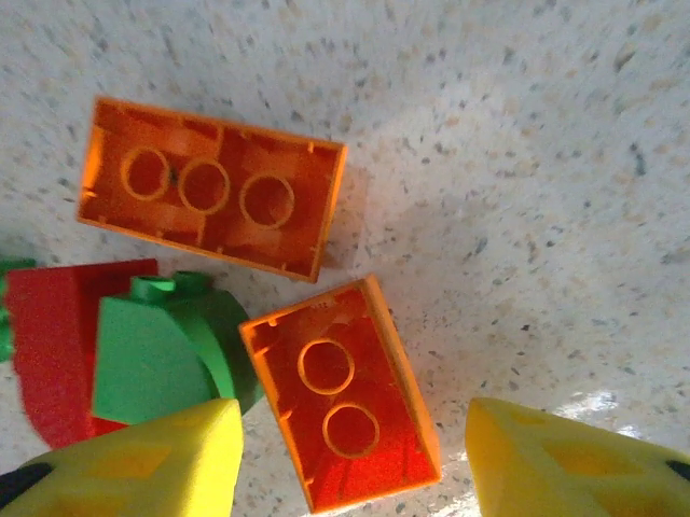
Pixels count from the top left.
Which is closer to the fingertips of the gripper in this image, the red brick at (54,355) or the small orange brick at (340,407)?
small orange brick

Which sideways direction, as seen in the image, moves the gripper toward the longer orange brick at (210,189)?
left

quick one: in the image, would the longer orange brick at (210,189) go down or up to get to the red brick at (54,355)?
down

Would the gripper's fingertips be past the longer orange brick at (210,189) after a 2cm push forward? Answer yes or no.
no

